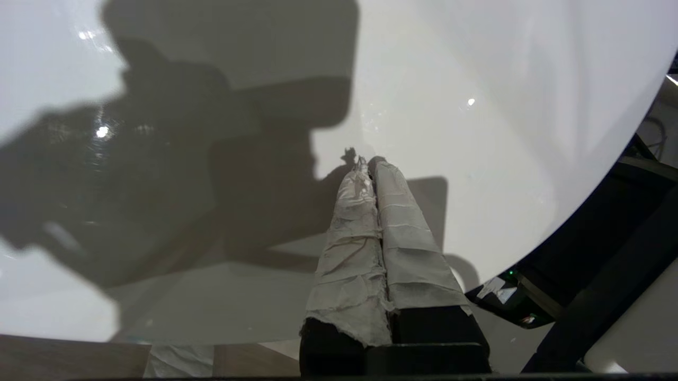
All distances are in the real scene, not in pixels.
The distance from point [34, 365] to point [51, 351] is 1.1 inches.
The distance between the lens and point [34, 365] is 17.2 inches.
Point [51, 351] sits 18.3 inches from the camera.
